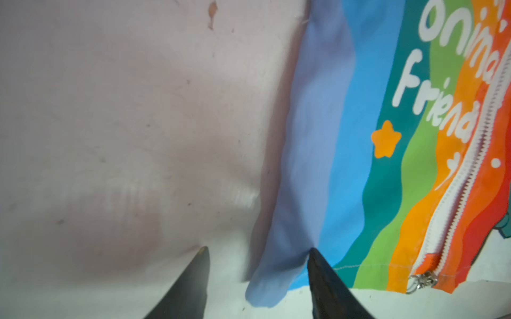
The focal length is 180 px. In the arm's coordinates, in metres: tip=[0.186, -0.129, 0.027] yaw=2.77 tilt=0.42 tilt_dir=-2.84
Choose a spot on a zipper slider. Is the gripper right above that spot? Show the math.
Zipper slider: at (423, 280)
Spot straight below the gripper: (247, 239)
Error right in the picture ~ 0.178 m
Error up in the picture ~ -0.082 m
Picture right, in the arm's axes = (cos(yaw), sin(yaw)) = (cos(2.77), sin(2.77)) = (-0.932, 0.363)
Picture up, in the arm's axes = (-sin(yaw), cos(yaw)) = (-0.363, -0.932)
Move = error right * picture right + error up * picture up = 0.178 * (-0.932, 0.363) + (-0.082) * (-0.363, -0.932) = (-0.136, 0.141) m
New position = tip + move = (0.186, -0.129) + (-0.136, 0.141) = (0.050, 0.012) m
Length of the move = sqrt((-0.136)**2 + 0.141**2) = 0.196 m
Lined up (within 0.02 m)? 0.196 >= 0.02, so no
